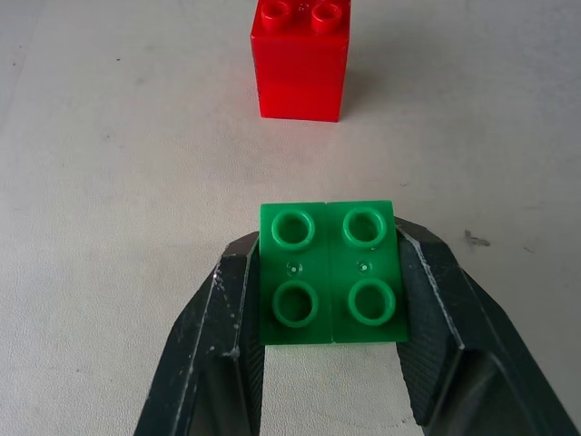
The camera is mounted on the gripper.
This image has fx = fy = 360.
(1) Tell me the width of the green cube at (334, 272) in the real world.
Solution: In reality, the green cube at (334, 272) is 3.2 centimeters wide.
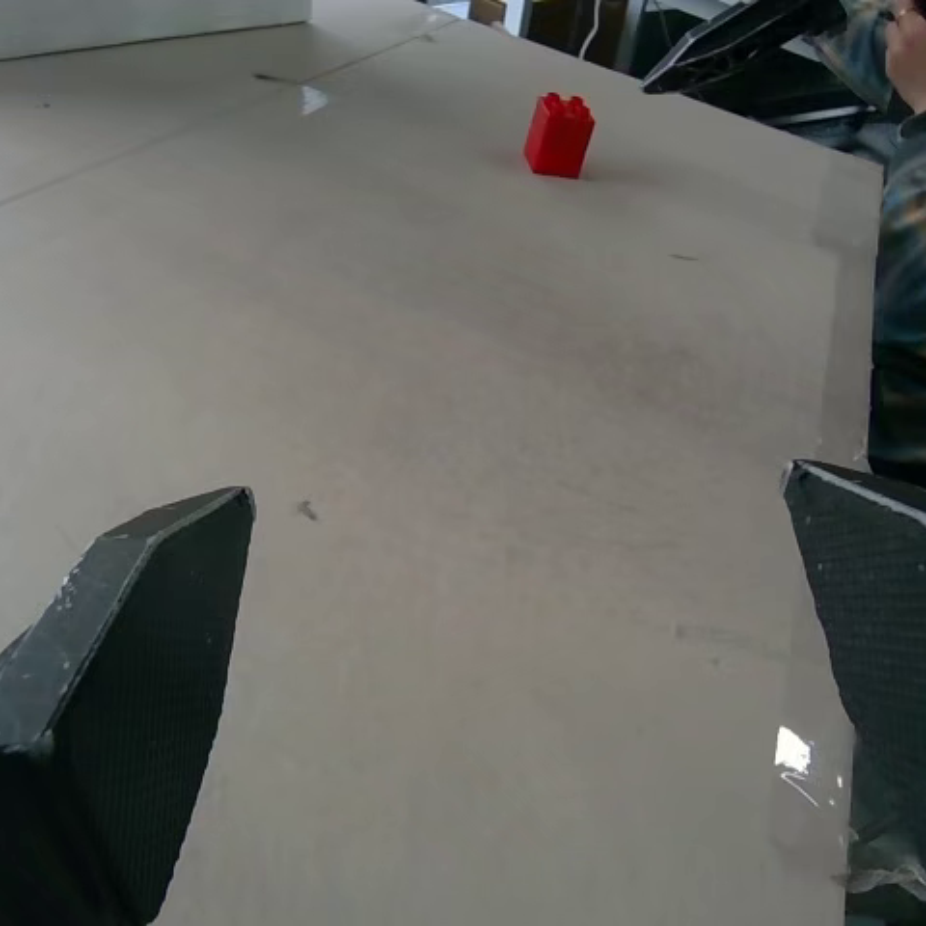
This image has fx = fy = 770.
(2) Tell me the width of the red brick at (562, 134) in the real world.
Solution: In reality, the red brick at (562, 134) is 3.9 centimeters wide.
